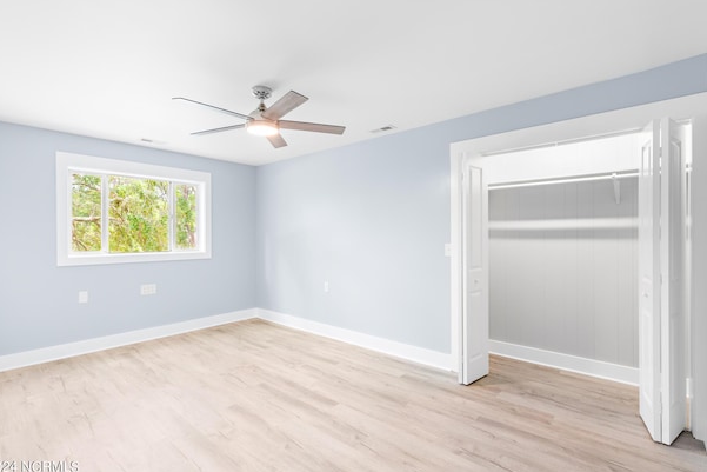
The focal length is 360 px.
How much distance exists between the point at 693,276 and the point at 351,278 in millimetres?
3138

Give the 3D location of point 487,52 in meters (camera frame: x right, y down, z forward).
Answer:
(0.86, -1.18, 2.30)

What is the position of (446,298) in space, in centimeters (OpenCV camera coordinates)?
(94, 63, 360)

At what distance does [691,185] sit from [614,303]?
146 centimetres

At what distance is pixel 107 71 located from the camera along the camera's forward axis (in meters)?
2.49

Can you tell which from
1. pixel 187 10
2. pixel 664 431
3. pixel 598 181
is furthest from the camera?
pixel 598 181

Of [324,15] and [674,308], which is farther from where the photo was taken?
[674,308]

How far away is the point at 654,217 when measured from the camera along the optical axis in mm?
2274

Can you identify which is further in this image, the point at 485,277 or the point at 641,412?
the point at 485,277

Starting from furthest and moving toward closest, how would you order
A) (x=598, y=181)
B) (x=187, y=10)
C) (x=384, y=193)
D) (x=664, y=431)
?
1. (x=384, y=193)
2. (x=598, y=181)
3. (x=664, y=431)
4. (x=187, y=10)

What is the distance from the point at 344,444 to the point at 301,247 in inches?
123

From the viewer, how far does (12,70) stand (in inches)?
97.2

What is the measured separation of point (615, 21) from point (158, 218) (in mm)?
5170

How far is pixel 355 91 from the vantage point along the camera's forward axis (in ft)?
9.52

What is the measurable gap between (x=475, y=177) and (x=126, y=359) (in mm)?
4112

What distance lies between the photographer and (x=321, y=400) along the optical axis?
2.91m

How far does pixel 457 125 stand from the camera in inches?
139

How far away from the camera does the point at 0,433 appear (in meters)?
2.39

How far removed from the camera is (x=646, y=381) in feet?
8.05

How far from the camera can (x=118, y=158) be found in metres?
4.36

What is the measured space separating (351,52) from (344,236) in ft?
8.46

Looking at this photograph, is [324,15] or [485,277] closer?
[324,15]

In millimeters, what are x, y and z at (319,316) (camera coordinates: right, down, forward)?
(-471, 1099, 4863)
